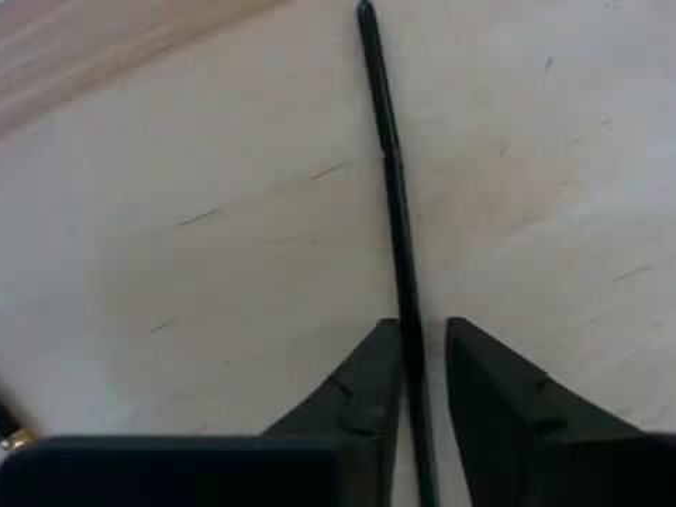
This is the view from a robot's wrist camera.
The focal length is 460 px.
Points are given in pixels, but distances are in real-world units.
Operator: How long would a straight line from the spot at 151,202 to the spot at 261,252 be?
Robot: Approximately 2.3 cm
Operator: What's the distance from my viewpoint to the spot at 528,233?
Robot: Approximately 9.6 cm
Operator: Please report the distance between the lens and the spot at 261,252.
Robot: Approximately 9.3 cm
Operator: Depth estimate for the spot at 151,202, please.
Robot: Approximately 9.1 cm
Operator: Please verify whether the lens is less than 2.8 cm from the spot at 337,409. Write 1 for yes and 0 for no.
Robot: 0
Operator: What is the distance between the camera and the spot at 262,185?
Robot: Approximately 9.1 cm
